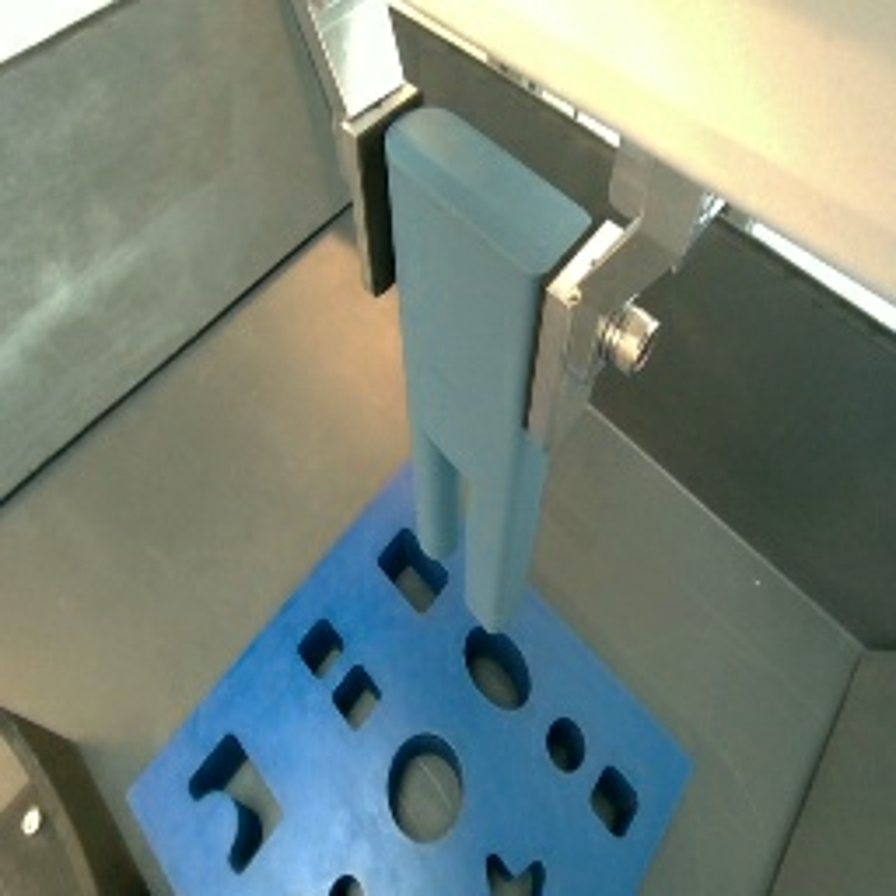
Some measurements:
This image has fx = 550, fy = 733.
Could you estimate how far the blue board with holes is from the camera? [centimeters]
Approximately 30.6 centimetres
